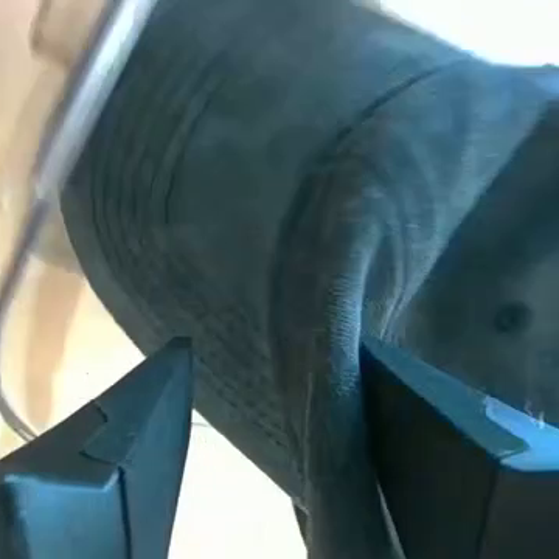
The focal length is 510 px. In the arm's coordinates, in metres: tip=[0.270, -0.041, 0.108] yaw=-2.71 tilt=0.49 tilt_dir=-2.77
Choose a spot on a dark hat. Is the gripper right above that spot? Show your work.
Dark hat: pixel (339, 373)
Going straight down, the gripper lands at: (286, 366)
Gap right in the picture ≈ -0.002 m
Gap up in the picture ≈ 0.010 m
Picture right, in the arm's axes = (cos(yaw), sin(yaw)) = (cos(-2.71), sin(-2.71)) = (-0.908, -0.418)
Picture up, in the arm's axes = (-sin(yaw), cos(yaw)) = (0.418, -0.908)
Move = gap right * picture right + gap up * picture up = -0.002 * (-0.908, -0.418) + 0.010 * (0.418, -0.908) = (0.006, -0.008) m
New position = tip + move = (0.270, -0.041) + (0.006, -0.008) = (0.276, -0.049) m
Distance to move = sqrt(0.006^2 + (-0.008)^2) = 0.010 m
Lined up (within 0.02 m)? 0.010 < 0.02, so yes
